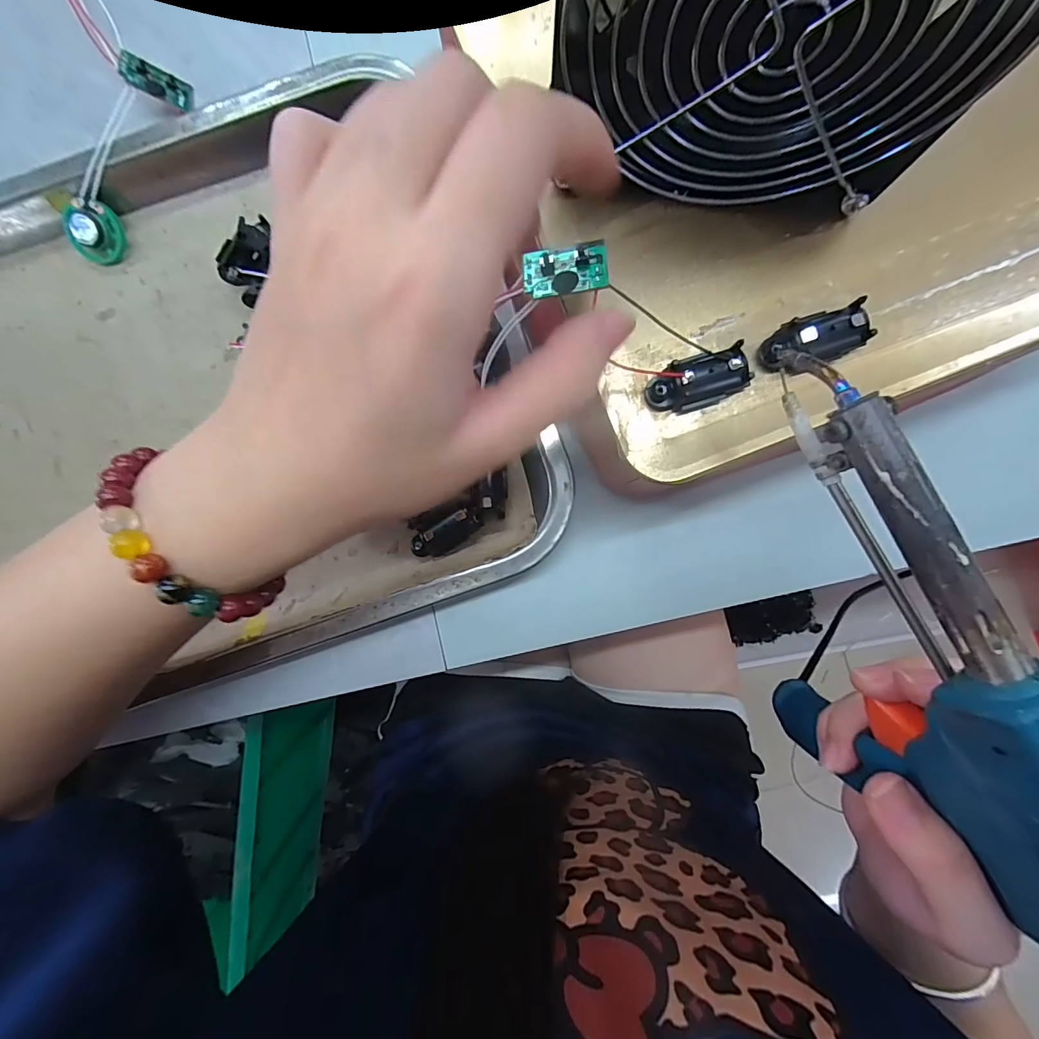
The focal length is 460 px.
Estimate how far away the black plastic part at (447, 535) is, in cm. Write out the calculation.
Endpoints: (410, 541), (484, 524)
True size ≈ 3.7 cm
Apparent size = √((484 − 410)² + (541 − 524)²) = 76 px
Distance = focal length × true size / apparent size = 460 × 3.7 / 76 = 22.4 cm
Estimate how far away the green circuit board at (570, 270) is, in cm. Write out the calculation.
Endpoints: (521, 277), (607, 263)
True size ≈ 3.0 cm
Apparent size = √((607 − 521)² + (277 − 263)²) = 87 px
Distance = focal length × true size / apparent size = 460 × 3.0 / 87 = 15.9 cm
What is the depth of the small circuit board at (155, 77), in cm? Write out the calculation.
Endpoints: (117, 62), (194, 103)
True size ≈ 4.4 cm
Apparent size = √((194 − 117)² + (103 − 62)²) = 87 px
Distance = focal length × true size / apparent size = 460 × 4.4 / 87 = 23.3 cm
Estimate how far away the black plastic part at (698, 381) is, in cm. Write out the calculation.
Endpoints: (644, 399), (749, 365)
True size ≈ 4.0 cm
Apparent size = √((749 − 644)² + (399 − 365)²) = 110 px
Distance = focal length × true size / apparent size = 460 × 4.0 / 110 = 16.7 cm
